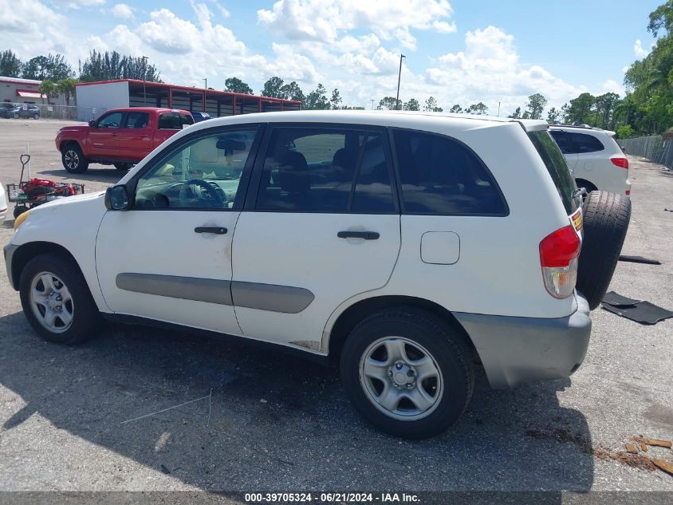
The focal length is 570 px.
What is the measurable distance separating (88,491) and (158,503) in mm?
379

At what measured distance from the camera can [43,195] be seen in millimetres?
9036

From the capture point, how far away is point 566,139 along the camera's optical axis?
11.1 meters

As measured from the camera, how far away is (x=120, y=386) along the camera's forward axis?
12.8 feet

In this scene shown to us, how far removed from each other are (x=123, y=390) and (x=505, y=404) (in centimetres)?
258

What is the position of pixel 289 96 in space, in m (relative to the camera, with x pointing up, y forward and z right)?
(19.90, 73.18, -6.07)

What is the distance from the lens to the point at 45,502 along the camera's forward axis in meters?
2.77

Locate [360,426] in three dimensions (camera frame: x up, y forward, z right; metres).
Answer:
(-1.07, 3.52, 0.15)

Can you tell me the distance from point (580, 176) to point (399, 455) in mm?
9273

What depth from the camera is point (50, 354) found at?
4354mm

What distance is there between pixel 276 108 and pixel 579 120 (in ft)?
147

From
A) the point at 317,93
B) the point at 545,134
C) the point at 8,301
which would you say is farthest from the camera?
the point at 317,93

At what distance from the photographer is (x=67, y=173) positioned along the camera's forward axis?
16.4m

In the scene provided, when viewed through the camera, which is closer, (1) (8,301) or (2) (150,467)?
(2) (150,467)

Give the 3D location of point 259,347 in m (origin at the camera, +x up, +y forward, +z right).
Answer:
(-0.63, 3.81, -0.51)

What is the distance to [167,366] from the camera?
13.9ft

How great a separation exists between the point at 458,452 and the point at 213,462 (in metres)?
1.38

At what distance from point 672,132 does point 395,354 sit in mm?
41303

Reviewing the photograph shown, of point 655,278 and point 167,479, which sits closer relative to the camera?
point 167,479

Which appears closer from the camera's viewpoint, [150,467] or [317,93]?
[150,467]

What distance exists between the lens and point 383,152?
3.37m

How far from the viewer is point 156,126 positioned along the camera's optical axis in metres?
15.3

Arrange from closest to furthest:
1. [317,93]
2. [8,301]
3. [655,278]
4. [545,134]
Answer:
[545,134]
[8,301]
[655,278]
[317,93]
